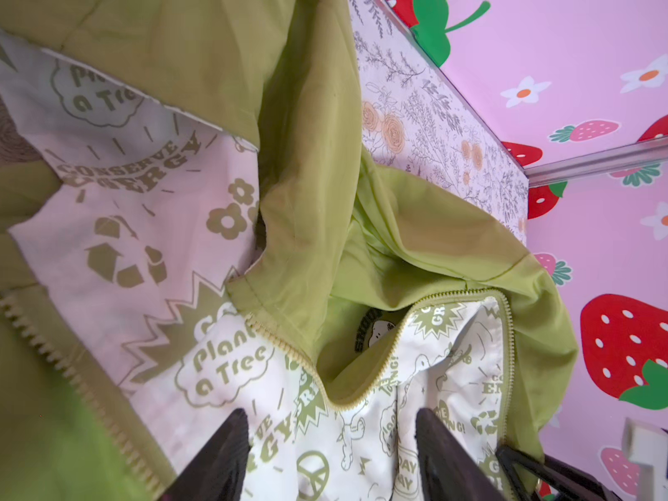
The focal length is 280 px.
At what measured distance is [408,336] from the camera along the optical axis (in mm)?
259

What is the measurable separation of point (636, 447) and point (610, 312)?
16.18 inches

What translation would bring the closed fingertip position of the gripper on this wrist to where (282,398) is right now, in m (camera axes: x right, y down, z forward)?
(-0.027, 0.020, 0.057)

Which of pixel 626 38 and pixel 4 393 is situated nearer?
pixel 4 393

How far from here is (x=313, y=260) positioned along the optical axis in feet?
0.516

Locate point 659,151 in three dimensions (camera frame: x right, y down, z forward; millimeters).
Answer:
(586, -166, 512)

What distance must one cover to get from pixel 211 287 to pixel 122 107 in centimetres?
10.6

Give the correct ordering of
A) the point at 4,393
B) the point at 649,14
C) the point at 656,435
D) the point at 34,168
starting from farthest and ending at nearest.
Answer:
1. the point at 649,14
2. the point at 656,435
3. the point at 34,168
4. the point at 4,393

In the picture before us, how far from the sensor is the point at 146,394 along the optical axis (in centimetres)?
10.9

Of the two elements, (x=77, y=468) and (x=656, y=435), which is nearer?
(x=77, y=468)

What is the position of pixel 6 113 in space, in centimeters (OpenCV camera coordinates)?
(-14.8, -5.8, 13.0)

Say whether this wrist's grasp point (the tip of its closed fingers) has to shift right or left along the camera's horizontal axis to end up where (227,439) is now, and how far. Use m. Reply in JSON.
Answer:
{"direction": "left", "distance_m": 0.029}

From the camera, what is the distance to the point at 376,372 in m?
0.214

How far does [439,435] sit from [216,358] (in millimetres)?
100

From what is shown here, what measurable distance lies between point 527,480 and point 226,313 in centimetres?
12.1

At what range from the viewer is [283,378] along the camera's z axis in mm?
151

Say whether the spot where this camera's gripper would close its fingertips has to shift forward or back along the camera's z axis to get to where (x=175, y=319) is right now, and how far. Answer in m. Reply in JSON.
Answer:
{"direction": "forward", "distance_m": 0.025}

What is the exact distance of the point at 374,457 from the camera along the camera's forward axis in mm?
251

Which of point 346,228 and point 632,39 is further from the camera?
point 632,39

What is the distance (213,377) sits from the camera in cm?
12.9

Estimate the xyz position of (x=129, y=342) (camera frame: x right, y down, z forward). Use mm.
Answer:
(-79, 33, 107)

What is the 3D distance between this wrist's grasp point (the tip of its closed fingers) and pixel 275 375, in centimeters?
6.5

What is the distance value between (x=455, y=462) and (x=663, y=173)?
749mm

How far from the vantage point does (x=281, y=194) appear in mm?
150

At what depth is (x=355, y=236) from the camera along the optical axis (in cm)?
24.5

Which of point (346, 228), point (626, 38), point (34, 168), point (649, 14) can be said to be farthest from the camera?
point (626, 38)
